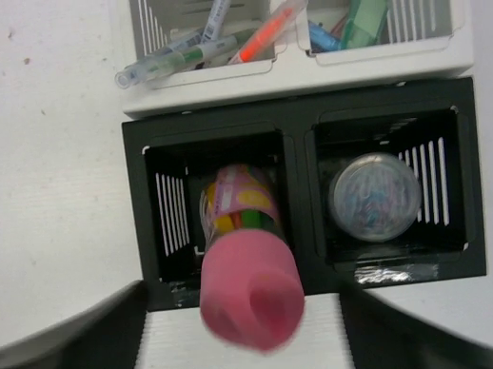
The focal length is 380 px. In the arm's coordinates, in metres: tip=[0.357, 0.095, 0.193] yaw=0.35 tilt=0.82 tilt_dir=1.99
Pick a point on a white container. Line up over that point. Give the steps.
White container: pixel (296, 75)
Spot straight below the gripper: (260, 241)
Offset right in the picture ≈ 0.023 m
Offset up in the picture ≈ 0.099 m
Picture right, in the arm's axes = (cos(yaw), sin(yaw)) = (cos(0.35), sin(0.35)) = (0.939, 0.343)
Picture up, in the arm's axes = (-sin(yaw), cos(yaw)) = (-0.343, 0.939)
Move = offset right × picture right + offset up × picture up = 0.023 × (0.939, 0.343) + 0.099 × (-0.343, 0.939) = (-0.012, 0.101) m
Target = tip + move = (0.357, 0.095) + (-0.012, 0.101) = (0.345, 0.196) m
Distance to move = √((-0.012)² + 0.101²) = 0.102 m
Lined up before the move (within 0.02 m)? 0.102 ≥ 0.02, so no
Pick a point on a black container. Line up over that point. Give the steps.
Black container: pixel (296, 107)
Spot straight below the gripper: (260, 241)
Offset right in the picture ≈ 0.024 m
Offset up in the picture ≈ 0.082 m
Picture right, in the arm's axes = (cos(yaw), sin(yaw)) = (cos(0.35), sin(0.35)) = (0.939, 0.343)
Picture up, in the arm's axes = (-sin(yaw), cos(yaw)) = (-0.343, 0.939)
Move = offset right × picture right + offset up × picture up = 0.024 × (0.939, 0.343) + 0.082 × (-0.343, 0.939) = (-0.006, 0.085) m
Target = tip + move = (0.357, 0.095) + (-0.006, 0.085) = (0.351, 0.180) m
Distance to move = √((-0.006)² + 0.085²) = 0.085 m
Lined up before the move (within 0.02 m)? 0.085 ≥ 0.02, so no
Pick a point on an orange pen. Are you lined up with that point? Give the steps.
Orange pen: pixel (266, 32)
Spot straight below the gripper: (260, 241)
Offset right in the picture ≈ 0.008 m
Offset up in the picture ≈ 0.118 m
Picture right, in the arm's axes = (cos(yaw), sin(yaw)) = (cos(0.35), sin(0.35)) = (0.939, 0.343)
Picture up, in the arm's axes = (-sin(yaw), cos(yaw)) = (-0.343, 0.939)
Move = offset right × picture right + offset up × picture up = 0.008 × (0.939, 0.343) + 0.118 × (-0.343, 0.939) = (-0.033, 0.114) m
Target = tip + move = (0.357, 0.095) + (-0.033, 0.114) = (0.324, 0.209) m
Distance to move = √((-0.033)² + 0.114²) = 0.119 m
Lined up (within 0.02 m)? 0.119 ≥ 0.02, so no
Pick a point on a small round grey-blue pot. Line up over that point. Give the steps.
Small round grey-blue pot: pixel (375, 196)
Spot straight below the gripper: (260, 241)
Offset right in the picture ≈ 0.080 m
Offset up in the picture ≈ 0.037 m
Picture right, in the arm's axes = (cos(yaw), sin(yaw)) = (cos(0.35), sin(0.35)) = (0.939, 0.343)
Picture up, in the arm's axes = (-sin(yaw), cos(yaw)) = (-0.343, 0.939)
Move = offset right × picture right + offset up × picture up = 0.080 × (0.939, 0.343) + 0.037 × (-0.343, 0.939) = (0.062, 0.062) m
Target = tip + move = (0.357, 0.095) + (0.062, 0.062) = (0.419, 0.157) m
Distance to move = √(0.062² + 0.062²) = 0.088 m
Lined up before the move (within 0.02 m)? 0.088 ≥ 0.02, so no
